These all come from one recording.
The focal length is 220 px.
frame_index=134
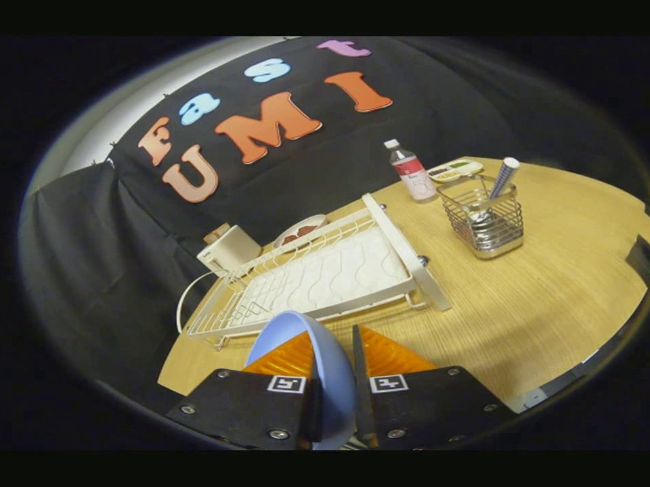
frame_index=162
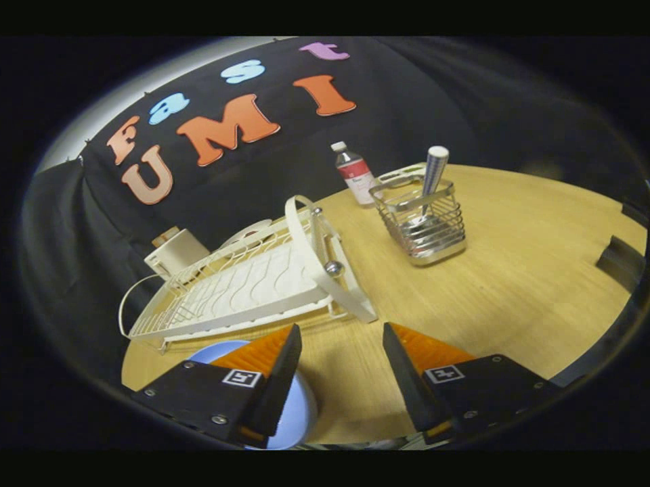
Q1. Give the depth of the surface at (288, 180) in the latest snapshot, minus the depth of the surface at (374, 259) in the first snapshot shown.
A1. 14.4 inches.

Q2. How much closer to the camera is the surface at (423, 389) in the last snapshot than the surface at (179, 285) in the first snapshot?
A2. 33.3 inches.

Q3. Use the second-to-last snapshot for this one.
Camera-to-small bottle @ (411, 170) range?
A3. 16.9 inches.

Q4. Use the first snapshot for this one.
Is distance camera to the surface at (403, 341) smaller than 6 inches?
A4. No.

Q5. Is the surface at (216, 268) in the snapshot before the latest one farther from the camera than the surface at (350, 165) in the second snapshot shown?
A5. Yes.

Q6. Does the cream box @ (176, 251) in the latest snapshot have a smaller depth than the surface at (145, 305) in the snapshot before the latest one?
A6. Yes.

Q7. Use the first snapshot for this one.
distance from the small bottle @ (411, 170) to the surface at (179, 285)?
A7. 43.2 inches.

